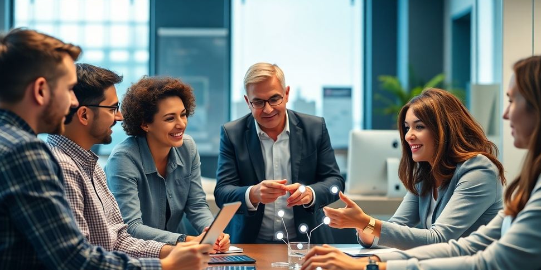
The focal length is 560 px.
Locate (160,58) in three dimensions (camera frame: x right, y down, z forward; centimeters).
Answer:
(-169, -118, 857)

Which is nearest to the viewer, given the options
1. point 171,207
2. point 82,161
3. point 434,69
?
point 82,161

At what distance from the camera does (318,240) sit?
9.85 feet

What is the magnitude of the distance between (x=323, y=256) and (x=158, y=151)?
1.31m

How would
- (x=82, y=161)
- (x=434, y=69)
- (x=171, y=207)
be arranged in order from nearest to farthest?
1. (x=82, y=161)
2. (x=171, y=207)
3. (x=434, y=69)

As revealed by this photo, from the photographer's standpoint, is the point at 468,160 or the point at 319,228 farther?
the point at 319,228

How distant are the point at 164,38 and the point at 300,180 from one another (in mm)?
5937

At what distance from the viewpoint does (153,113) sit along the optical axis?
2.76 metres

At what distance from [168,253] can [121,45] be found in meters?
7.07

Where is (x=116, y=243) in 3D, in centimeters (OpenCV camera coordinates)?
(-60, 43, 219)

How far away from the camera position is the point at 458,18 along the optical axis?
7.98 meters

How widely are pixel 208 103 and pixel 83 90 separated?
252 inches

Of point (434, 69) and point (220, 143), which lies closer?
point (220, 143)

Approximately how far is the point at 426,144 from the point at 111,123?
1.34 metres

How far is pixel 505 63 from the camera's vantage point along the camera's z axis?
418 cm

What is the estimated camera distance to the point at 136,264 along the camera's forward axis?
154 centimetres

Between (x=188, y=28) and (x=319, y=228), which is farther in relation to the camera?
(x=188, y=28)

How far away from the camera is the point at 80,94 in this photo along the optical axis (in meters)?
2.24

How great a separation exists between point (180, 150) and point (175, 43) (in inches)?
229

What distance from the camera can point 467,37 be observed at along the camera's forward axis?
26.9 ft

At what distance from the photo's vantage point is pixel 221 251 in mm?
2447

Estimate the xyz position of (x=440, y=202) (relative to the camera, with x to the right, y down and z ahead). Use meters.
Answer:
(0.75, 0.30, 2.43)

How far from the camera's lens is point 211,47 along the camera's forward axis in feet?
28.2
